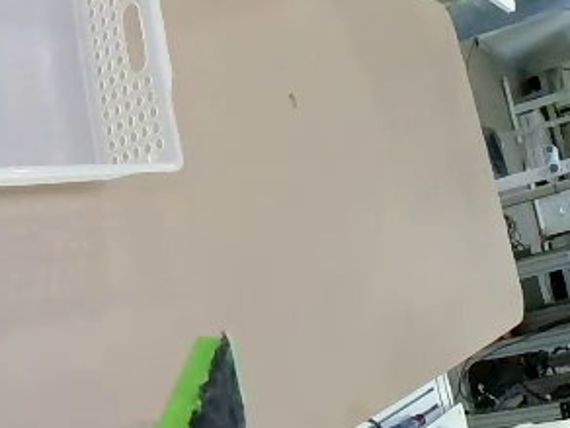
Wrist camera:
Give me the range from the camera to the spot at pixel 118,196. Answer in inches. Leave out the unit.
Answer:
21.0
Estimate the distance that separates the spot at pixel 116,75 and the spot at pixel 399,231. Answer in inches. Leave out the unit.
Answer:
17.8
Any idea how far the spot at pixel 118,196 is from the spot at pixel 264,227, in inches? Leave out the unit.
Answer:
6.7
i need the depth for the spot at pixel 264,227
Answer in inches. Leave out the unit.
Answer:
26.1
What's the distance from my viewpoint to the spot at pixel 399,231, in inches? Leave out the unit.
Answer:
34.0
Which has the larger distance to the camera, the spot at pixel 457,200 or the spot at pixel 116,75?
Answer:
spot at pixel 457,200
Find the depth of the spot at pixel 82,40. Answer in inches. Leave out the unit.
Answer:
20.9
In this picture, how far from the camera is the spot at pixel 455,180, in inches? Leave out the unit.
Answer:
40.8
